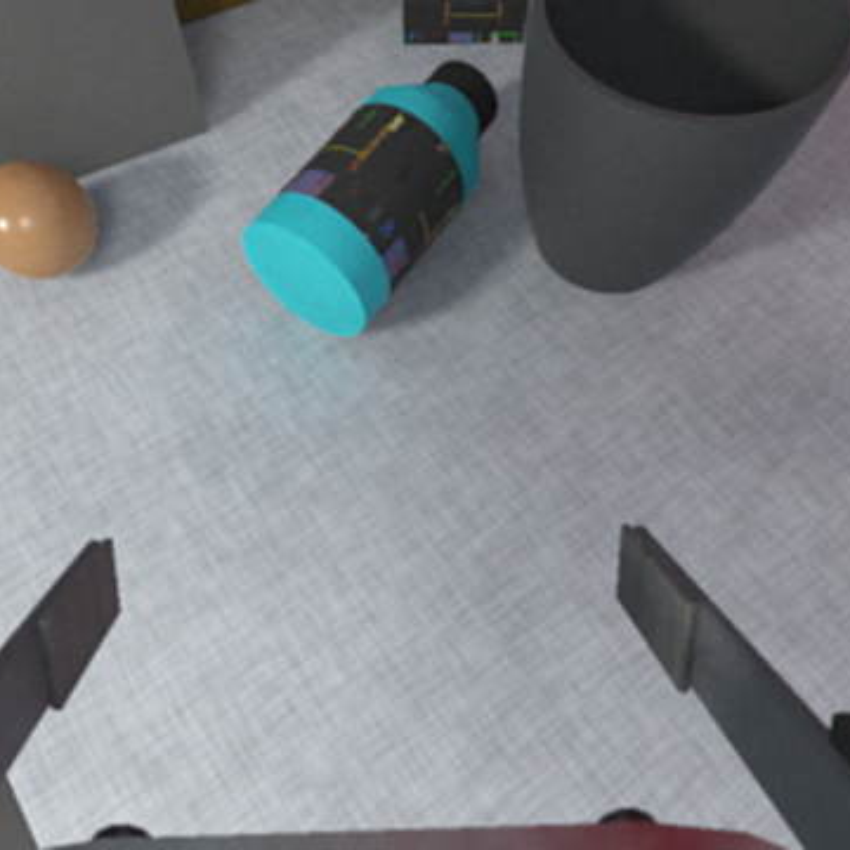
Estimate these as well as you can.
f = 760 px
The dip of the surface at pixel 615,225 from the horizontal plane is 82°.
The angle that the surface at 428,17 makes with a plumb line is 0°.
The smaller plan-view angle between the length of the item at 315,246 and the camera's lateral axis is 57°.
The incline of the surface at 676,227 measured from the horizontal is 82°.
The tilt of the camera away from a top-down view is 25°.
